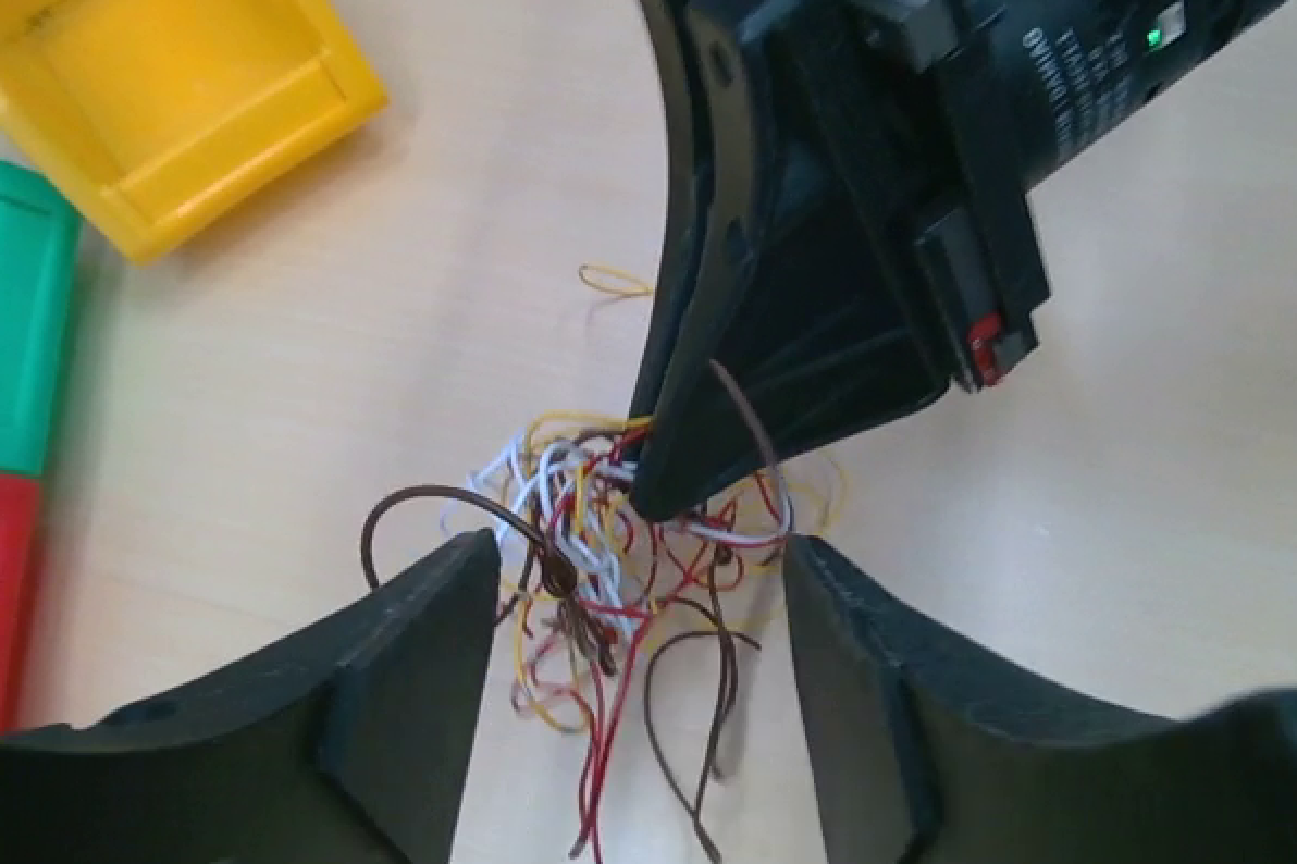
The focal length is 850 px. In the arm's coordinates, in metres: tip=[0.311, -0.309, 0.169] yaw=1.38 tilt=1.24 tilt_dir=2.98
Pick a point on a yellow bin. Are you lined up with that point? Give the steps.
Yellow bin: at (166, 62)
Spot straight below the gripper: (699, 656)
Gap right in the picture ≈ -0.237 m
Gap up in the picture ≈ 0.267 m
Picture right, in the arm's axes = (cos(yaw), sin(yaw)) = (cos(1.38), sin(1.38)) = (0.190, 0.982)
Picture up, in the arm's axes = (-sin(yaw), cos(yaw)) = (-0.982, 0.190)
Move = gap right × picture right + gap up × picture up = -0.237 × (0.190, 0.982) + 0.267 × (-0.982, 0.190) = (-0.307, -0.182) m
Goal = tip + move = (0.311, -0.309) + (-0.307, -0.182) = (0.004, -0.491) m
Length of the move = √((-0.307)² + (-0.182)²) = 0.357 m
Lined up (within 0.02 m)? 0.357 ≥ 0.02, so no
